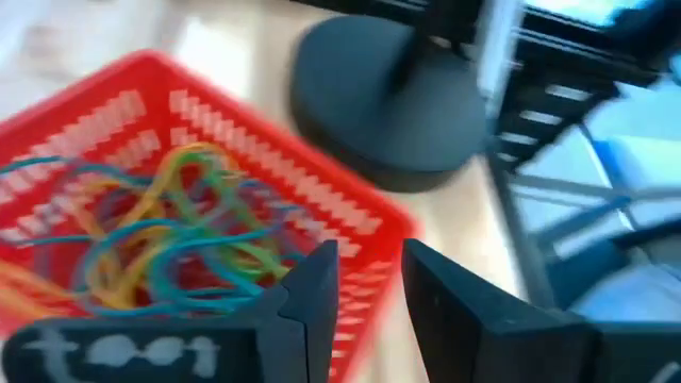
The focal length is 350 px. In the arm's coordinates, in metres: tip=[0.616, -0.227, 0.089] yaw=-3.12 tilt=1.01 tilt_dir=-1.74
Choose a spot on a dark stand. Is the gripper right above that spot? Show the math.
Dark stand: at (388, 102)
Going straight down, the gripper lands at: (332, 308)
Offset right in the picture ≈ 0.034 m
Offset up in the picture ≈ 0.138 m
Picture right, in the arm's axes = (cos(yaw), sin(yaw)) = (cos(-3.12), sin(-3.12)) = (-1.000, -0.022)
Picture up, in the arm's axes = (-sin(yaw), cos(yaw)) = (0.022, -1.000)
Move = offset right · picture right + offset up · picture up = 0.034 · (-1.000, -0.022) + 0.138 · (0.022, -1.000) = (-0.031, -0.139) m
Target = tip + move = (0.616, -0.227) + (-0.031, -0.139) = (0.585, -0.366) m
Length of the move = √((-0.031)² + (-0.139)²) = 0.142 m
Lined up (within 0.02 m)? 0.142 ≥ 0.02, so no
